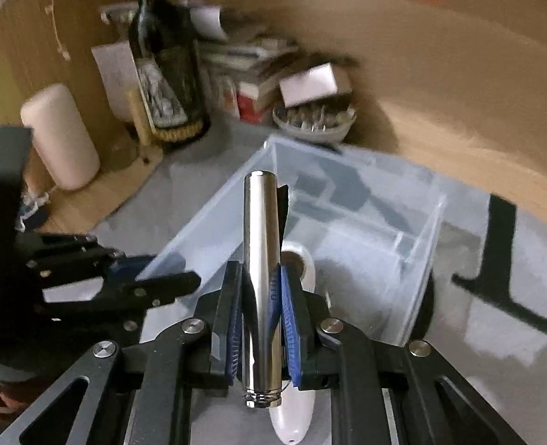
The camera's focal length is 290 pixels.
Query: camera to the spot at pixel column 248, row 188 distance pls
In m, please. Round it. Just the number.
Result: 0.13
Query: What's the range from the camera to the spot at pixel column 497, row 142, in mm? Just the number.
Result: 279
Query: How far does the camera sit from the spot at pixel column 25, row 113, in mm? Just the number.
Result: 249
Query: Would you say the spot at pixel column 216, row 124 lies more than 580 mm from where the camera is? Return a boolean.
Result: False
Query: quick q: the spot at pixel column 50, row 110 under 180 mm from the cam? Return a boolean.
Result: False
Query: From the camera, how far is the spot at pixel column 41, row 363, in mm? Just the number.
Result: 80
